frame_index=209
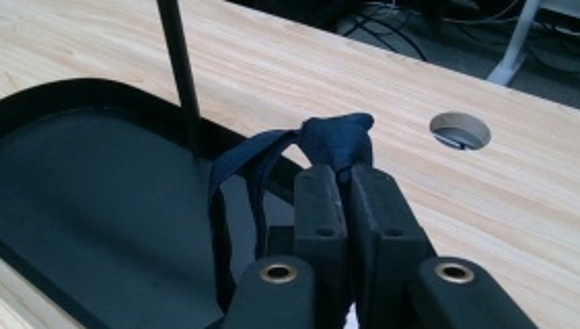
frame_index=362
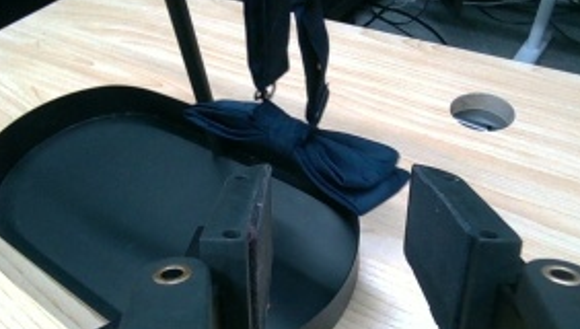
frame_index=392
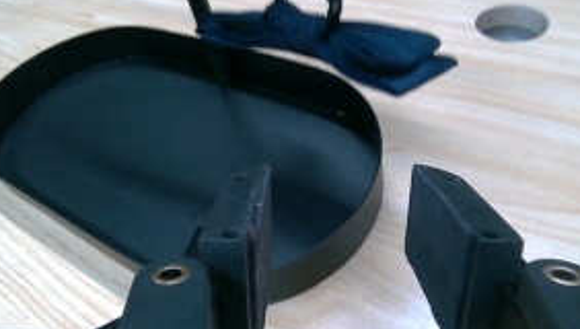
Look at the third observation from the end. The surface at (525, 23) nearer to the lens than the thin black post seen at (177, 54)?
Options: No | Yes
No
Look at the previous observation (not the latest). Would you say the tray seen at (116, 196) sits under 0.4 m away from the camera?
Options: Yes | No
Yes
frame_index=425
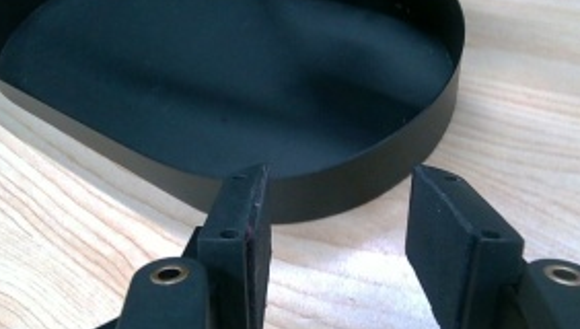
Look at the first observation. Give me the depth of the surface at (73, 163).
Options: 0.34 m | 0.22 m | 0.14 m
0.34 m
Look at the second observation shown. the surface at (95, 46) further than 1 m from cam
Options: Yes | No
No
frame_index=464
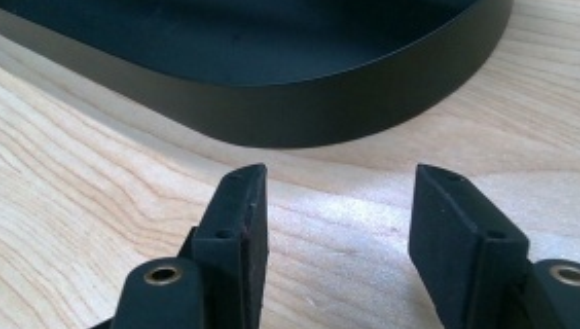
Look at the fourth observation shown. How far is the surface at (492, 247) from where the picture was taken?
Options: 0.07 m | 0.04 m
0.07 m
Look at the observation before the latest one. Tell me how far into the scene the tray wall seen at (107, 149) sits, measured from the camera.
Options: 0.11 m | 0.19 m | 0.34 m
0.19 m
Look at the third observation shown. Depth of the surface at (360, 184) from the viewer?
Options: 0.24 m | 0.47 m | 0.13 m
0.24 m
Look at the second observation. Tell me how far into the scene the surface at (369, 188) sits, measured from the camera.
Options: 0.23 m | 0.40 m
0.23 m
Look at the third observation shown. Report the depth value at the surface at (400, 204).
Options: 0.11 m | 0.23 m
0.23 m
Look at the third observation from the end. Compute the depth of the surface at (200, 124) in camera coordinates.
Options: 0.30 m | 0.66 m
0.30 m
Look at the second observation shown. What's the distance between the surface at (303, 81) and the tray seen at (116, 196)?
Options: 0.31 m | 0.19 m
0.19 m
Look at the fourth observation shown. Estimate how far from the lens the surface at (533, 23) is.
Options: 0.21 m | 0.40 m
0.21 m
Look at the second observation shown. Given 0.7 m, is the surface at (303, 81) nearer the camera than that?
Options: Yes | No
Yes
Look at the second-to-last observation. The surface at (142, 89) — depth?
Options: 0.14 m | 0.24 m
0.24 m
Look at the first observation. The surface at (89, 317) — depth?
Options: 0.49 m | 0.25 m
0.25 m
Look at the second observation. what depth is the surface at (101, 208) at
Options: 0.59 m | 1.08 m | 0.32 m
0.32 m
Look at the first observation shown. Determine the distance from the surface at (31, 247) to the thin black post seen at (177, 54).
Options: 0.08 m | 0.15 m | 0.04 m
0.15 m
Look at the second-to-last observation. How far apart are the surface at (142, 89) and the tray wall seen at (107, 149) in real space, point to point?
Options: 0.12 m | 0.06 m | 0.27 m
0.06 m
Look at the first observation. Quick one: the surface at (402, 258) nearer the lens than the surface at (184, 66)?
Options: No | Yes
Yes
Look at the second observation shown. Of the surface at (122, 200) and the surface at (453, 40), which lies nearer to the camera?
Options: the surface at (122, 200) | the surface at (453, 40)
the surface at (122, 200)
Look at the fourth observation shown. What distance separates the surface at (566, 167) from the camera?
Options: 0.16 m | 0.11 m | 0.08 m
0.16 m
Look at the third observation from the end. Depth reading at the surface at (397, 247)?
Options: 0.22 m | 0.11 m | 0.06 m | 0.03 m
0.22 m
